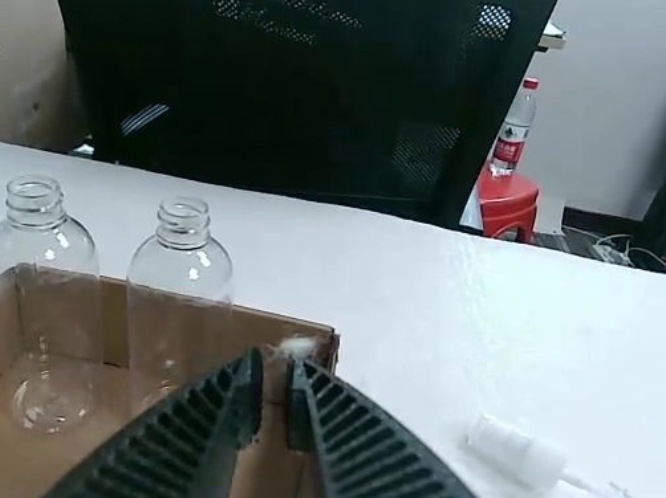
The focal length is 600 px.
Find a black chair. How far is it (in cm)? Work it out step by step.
Position in the image: (297, 77)
Edge pixels: (81, 92), (515, 92)
Size in pixels = 515 − 81 = 434 px
Actual size ≈ 48.5 cm
Distance from the camera = focal length × actual size / size in pixels = 600 × 48.5 / 434 = 67.1 cm
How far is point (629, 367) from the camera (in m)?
0.372
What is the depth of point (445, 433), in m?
0.305
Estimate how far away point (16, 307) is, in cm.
24.6
